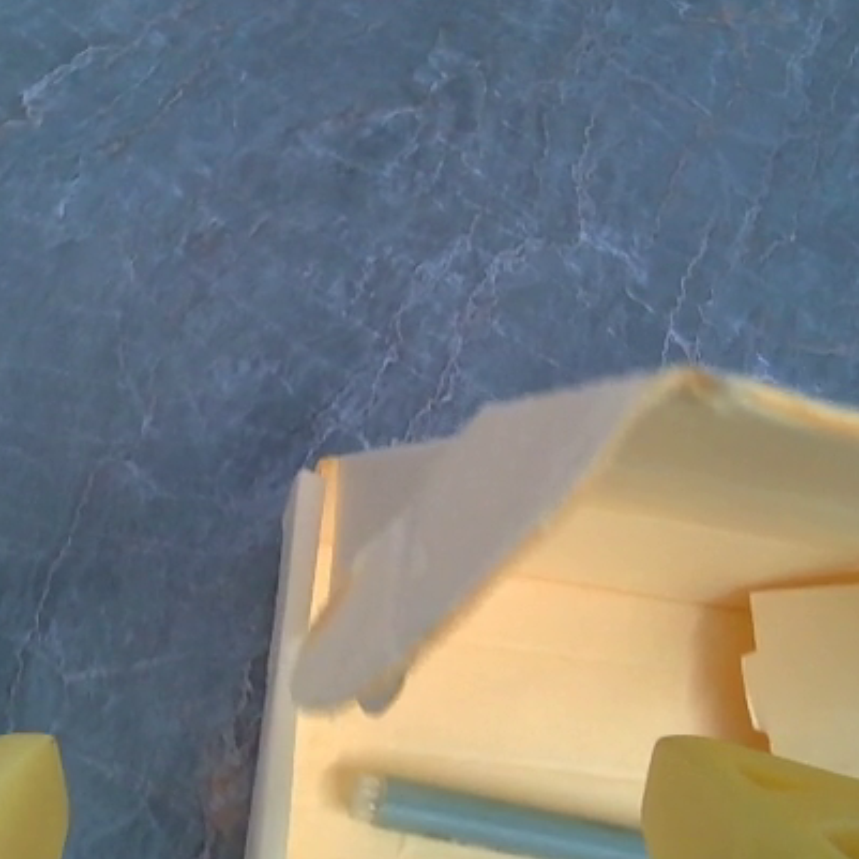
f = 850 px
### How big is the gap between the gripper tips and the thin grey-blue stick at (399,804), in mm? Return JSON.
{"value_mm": 108}

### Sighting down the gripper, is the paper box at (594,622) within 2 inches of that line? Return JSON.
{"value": false}

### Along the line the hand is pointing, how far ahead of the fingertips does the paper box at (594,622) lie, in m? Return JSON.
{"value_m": 0.117}

